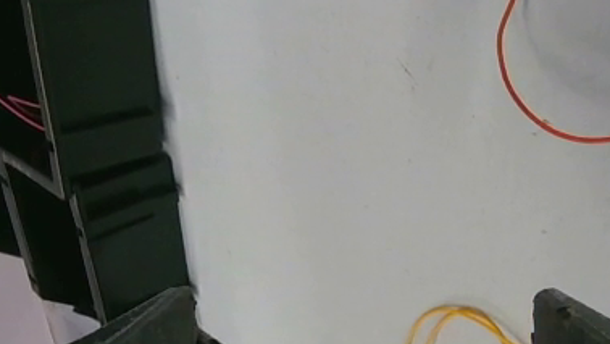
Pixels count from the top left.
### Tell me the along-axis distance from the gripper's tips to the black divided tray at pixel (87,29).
about 23.9 cm

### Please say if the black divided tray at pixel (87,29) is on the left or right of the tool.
left

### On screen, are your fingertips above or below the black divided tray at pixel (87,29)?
below

